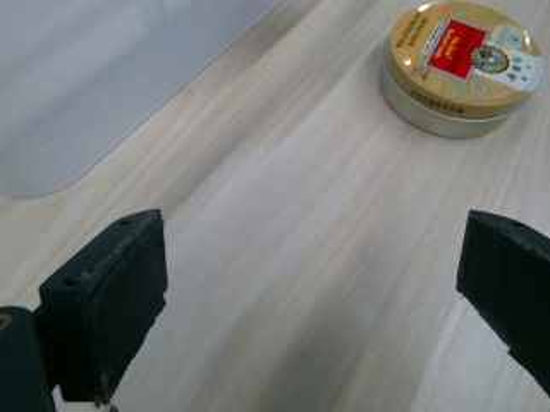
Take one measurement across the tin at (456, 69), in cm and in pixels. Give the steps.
True span ≈ 6.9 cm
Edges: (384, 69), (542, 69)
Apparent span = 542 − 384 = 158 px
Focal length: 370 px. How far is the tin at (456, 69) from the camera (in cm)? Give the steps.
Depth = focal length × true span ÷ apparent span = 370 × 6.9 ÷ 158 = 16.2 cm
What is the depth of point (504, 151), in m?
0.175
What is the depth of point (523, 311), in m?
0.076
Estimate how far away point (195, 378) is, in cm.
13.0
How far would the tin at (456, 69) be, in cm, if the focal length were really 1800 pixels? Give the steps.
Depth = focal length × true span ÷ apparent span = 1800 × 6.9 ÷ 158 = 78.6 cm
